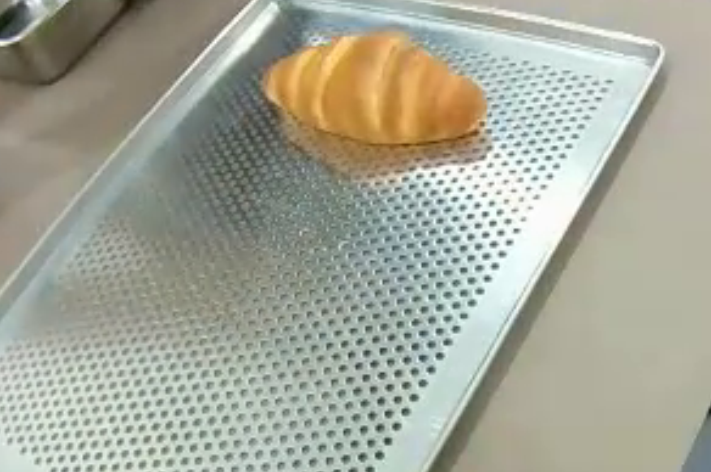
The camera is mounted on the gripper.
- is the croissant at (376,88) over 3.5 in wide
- No.
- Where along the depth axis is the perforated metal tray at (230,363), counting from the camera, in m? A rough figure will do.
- About 0.44 m.
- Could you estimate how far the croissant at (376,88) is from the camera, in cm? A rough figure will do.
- About 48 cm.
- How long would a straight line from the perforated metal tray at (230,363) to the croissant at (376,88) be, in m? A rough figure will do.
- About 0.17 m.
